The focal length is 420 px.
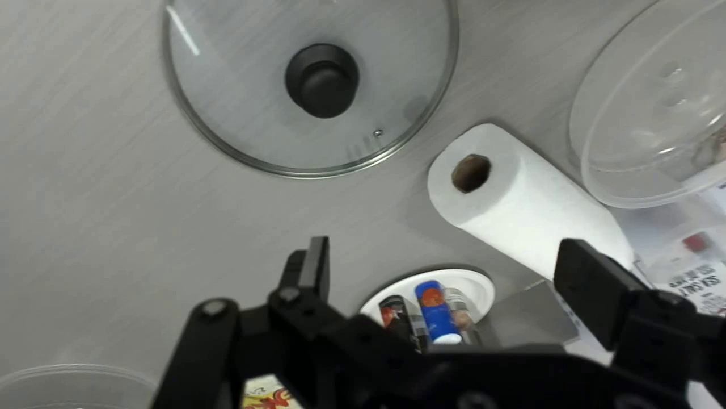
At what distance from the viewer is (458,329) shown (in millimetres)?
584

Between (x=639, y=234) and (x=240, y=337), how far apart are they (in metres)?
0.583

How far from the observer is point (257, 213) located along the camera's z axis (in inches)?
18.40

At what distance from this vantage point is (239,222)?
0.471 meters

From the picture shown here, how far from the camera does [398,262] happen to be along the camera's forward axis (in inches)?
23.28

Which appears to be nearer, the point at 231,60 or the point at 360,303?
the point at 231,60

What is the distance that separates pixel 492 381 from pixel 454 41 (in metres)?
0.343

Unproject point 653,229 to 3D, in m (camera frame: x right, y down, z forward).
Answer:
(0.373, 0.031, 0.532)

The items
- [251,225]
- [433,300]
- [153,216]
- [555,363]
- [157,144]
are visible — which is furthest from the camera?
[433,300]

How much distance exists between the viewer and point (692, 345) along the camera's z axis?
0.300 feet

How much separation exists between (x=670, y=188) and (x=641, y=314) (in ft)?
1.810

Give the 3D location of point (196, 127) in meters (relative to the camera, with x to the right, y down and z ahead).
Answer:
(-0.149, -0.070, 0.374)

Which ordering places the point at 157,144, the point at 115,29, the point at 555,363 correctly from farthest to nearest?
the point at 157,144 > the point at 115,29 > the point at 555,363

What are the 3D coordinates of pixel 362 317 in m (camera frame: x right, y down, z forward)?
(0.000, 0.027, 0.099)

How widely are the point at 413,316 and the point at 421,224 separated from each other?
0.171 meters

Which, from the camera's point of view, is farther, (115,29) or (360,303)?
(360,303)

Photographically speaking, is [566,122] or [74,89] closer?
[74,89]

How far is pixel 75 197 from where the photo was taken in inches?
15.68

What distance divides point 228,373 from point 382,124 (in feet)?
1.150

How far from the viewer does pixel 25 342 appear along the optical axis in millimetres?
536

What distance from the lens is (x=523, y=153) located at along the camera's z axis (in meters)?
0.400

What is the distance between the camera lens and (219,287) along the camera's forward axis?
1.785 feet

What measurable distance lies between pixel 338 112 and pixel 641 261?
48.5 cm
